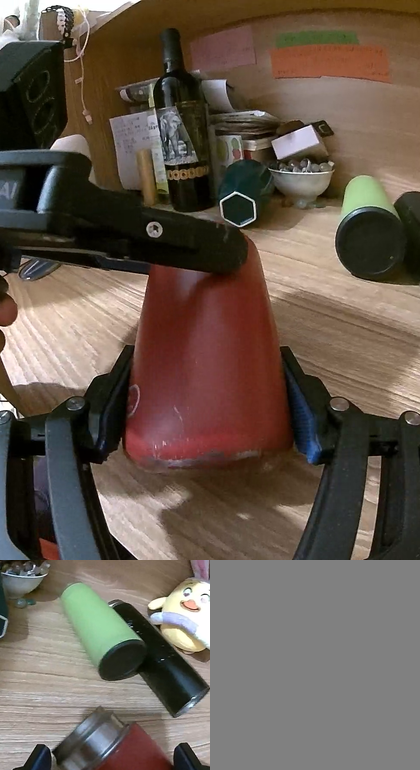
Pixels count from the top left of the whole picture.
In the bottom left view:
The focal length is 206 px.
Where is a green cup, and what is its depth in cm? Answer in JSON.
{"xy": [103, 635], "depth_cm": 22.8}
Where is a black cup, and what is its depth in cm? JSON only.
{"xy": [164, 665], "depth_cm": 25.5}
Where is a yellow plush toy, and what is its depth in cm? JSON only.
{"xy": [197, 618], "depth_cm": 38.0}
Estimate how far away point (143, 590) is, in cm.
45.1
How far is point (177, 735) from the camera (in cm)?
25.2
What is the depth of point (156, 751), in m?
0.12
